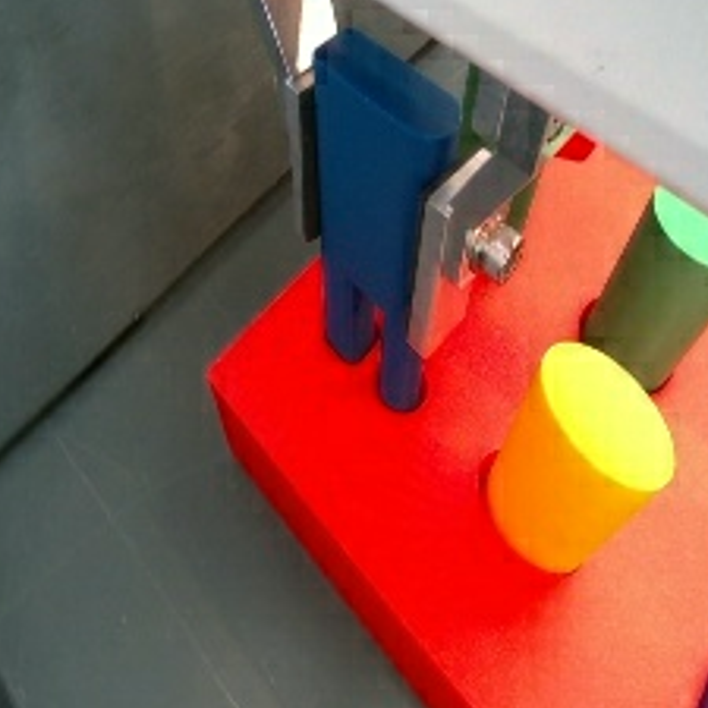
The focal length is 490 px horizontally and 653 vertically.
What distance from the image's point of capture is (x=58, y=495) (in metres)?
0.213

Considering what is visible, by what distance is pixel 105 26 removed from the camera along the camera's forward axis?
0.763ft

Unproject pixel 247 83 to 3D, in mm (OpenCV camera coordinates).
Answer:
(-60, -114, 276)

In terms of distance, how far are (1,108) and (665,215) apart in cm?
26.0

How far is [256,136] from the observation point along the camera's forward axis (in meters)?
0.281

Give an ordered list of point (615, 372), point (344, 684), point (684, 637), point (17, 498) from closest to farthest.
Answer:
point (615, 372), point (684, 637), point (344, 684), point (17, 498)

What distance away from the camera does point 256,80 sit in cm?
27.9

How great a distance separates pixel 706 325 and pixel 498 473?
7.7 centimetres

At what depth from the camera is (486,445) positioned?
0.572ft

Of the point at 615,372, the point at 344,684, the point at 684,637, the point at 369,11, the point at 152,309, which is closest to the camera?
the point at 615,372

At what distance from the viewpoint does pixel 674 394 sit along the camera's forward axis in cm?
18.5

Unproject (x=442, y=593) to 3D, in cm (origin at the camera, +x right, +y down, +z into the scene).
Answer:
(2.7, 5.6, 15.3)

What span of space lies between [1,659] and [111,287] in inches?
4.99

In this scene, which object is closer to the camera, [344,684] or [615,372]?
[615,372]

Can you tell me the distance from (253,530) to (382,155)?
0.453 feet

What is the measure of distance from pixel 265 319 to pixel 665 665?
0.519 feet

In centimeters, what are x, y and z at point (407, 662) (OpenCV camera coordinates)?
(1.8, 8.0, 16.9)

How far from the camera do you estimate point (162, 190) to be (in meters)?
0.252

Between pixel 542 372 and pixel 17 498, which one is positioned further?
pixel 17 498

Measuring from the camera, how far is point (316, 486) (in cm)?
16.7

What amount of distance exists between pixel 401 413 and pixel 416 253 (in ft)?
0.201

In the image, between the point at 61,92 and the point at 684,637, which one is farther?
the point at 61,92

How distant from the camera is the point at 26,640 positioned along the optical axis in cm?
18.7
